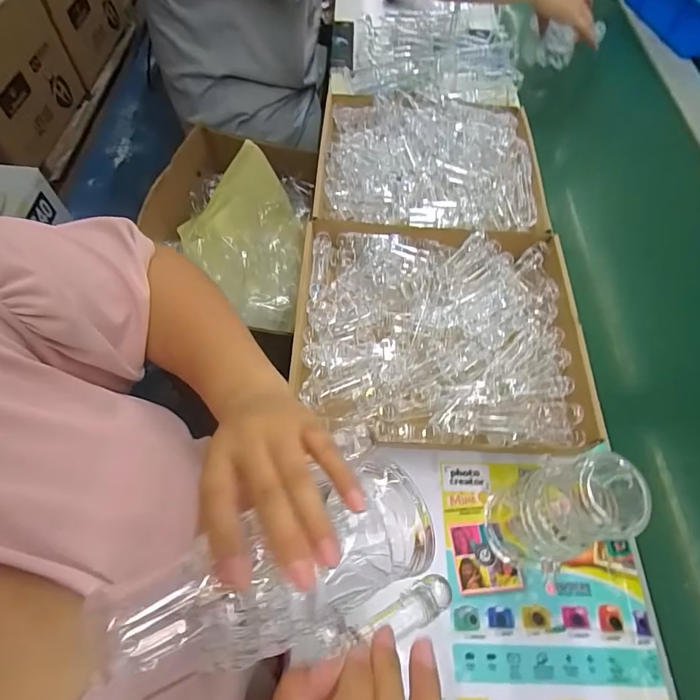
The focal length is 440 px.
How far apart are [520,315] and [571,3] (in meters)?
0.585

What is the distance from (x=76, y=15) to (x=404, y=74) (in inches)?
68.48

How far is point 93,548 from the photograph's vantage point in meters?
0.233

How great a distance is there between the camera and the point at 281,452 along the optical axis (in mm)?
241

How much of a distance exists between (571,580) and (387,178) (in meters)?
0.500

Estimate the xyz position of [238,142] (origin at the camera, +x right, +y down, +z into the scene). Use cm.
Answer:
(-21.7, -40.1, 84.9)

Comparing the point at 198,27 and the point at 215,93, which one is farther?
the point at 215,93

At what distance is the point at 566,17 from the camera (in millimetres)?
721

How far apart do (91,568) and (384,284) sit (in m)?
0.387

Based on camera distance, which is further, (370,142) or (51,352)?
(370,142)

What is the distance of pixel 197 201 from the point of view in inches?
34.27

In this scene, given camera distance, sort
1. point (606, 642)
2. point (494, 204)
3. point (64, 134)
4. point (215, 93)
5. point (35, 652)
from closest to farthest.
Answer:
1. point (35, 652)
2. point (606, 642)
3. point (494, 204)
4. point (215, 93)
5. point (64, 134)

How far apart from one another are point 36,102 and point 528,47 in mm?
1651

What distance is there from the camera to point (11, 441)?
222 mm

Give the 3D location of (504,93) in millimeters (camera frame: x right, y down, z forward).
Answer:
(252, -417, 713)

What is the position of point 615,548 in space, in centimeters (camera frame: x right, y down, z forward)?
(26.0, 19.3, 42.8)

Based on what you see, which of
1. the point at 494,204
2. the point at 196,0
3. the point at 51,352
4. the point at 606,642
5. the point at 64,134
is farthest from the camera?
the point at 64,134

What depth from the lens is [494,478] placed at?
0.459 meters

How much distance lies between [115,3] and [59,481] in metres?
2.459

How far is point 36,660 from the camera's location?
7.87 inches

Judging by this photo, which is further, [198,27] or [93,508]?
[198,27]

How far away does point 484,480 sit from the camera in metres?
0.459

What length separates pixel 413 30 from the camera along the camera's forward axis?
741mm
